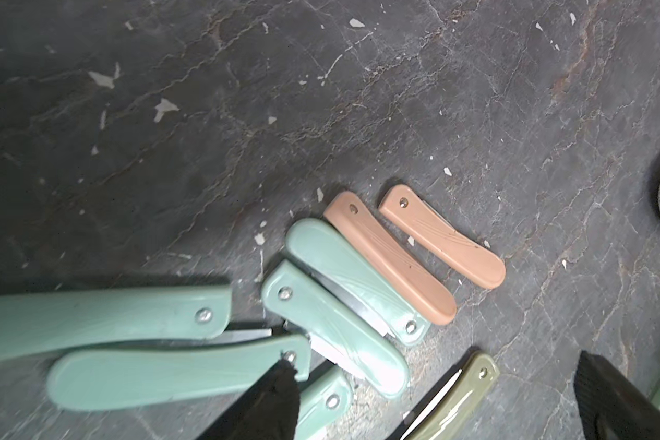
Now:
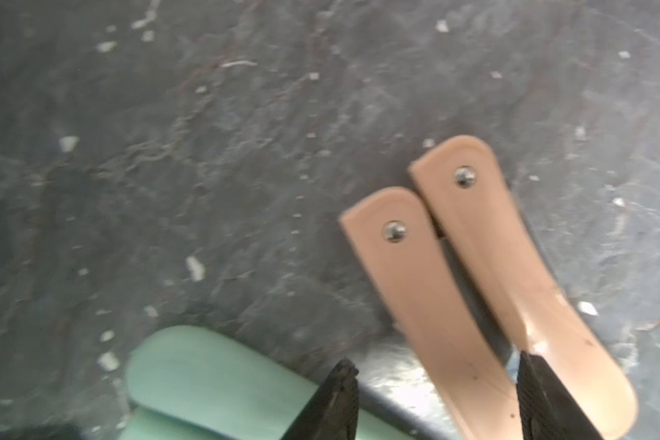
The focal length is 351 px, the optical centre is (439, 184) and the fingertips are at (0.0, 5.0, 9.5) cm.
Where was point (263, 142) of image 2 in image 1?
[364, 141]
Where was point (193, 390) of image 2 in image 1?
[317, 252]
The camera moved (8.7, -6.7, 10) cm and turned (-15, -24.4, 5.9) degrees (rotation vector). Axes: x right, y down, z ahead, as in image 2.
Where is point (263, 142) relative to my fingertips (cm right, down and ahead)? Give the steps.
In image 1: (364, 141)
Lens distortion: small
With the camera's turn undone = (364, 141) rotated by (15, 24.4, -5.9) degrees = (507, 42)
Parallax in x = 507 - 263 = 244 px
Pixels from centre = 507 - 439 = 68 px
Depth = (focal length × move right - pixels from centre × move ahead) / parallax = (351 × 8.7 - 68 × 10) / 244 = (3053.7 - 680) / 244 = 2373.7 / 244 = 9.7 cm
Right of the camera = (x - centre x) × depth / focal length = (263 - 439) × 9.7 / 351 = -4.9 cm
Down from the camera = (y - centre y) × depth / focal length = (142 - 184) × 9.7 / 351 = -1.2 cm
Offset = (right, down, depth) - fingertips = (-4.9, -1.2, 9.7) - (0.0, 5.0, 9.5) = (-4.9, -6.2, 0.2) cm
Would closing now pinch that exact spot? no
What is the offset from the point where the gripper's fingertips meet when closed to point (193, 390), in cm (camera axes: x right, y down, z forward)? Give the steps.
In image 1: (317, 252)
Lens distortion: small
With the camera's turn undone = (317, 252) rotated by (15, 24.4, -5.9) degrees = (475, 161)
Parallax in x = 475 - 193 = 282 px
Pixels from centre = 475 - 439 = 36 px
Depth = (focal length × move right - pixels from centre × move ahead) / parallax = (351 × 8.7 - 36 × 10) / 282 = (3053.7 - 360) / 282 = 2693.7 / 282 = 9.6 cm
Right of the camera ≈ -6.7 cm
Down from the camera ≈ 5.3 cm
Offset = (right, down, depth) - fingertips = (-6.7, 5.3, 9.6) - (0.0, 5.0, 9.5) = (-6.7, 0.3, 0.1) cm
Would closing now pinch that exact spot? no
